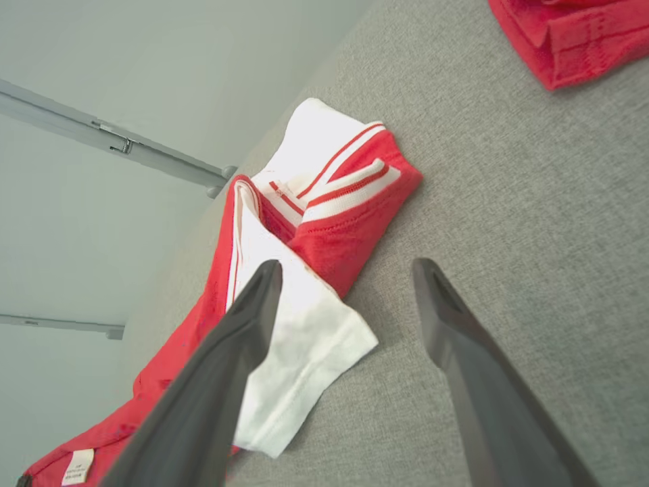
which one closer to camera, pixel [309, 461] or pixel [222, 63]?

pixel [309, 461]

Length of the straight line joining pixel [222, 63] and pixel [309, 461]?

58.5 cm

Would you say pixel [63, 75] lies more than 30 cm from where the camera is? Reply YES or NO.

YES

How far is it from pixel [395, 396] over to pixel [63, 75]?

68.0 cm

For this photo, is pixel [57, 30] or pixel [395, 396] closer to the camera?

pixel [395, 396]

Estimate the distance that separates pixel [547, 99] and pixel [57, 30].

64.1 cm

